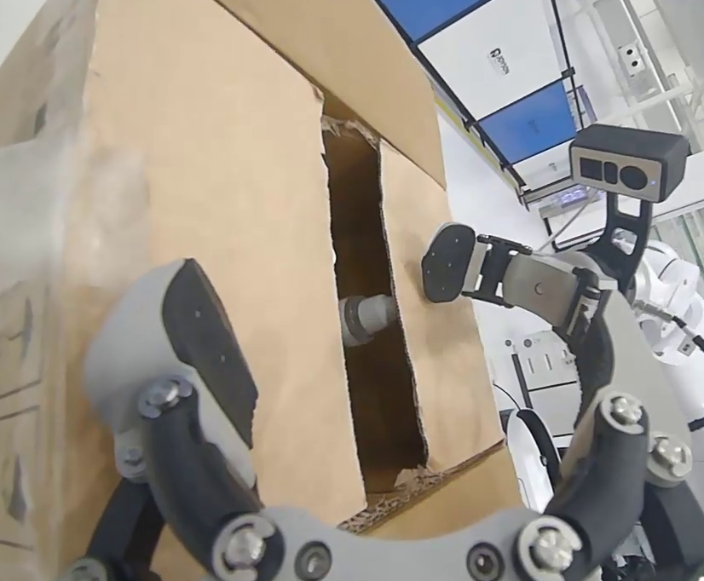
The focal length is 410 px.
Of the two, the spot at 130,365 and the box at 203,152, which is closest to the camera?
spot at 130,365
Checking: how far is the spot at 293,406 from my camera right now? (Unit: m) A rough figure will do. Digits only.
0.16
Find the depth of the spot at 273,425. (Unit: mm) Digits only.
150
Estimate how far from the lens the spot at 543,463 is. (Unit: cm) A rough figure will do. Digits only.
171
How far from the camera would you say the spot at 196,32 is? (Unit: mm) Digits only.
170
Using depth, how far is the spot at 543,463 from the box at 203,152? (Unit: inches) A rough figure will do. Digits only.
78
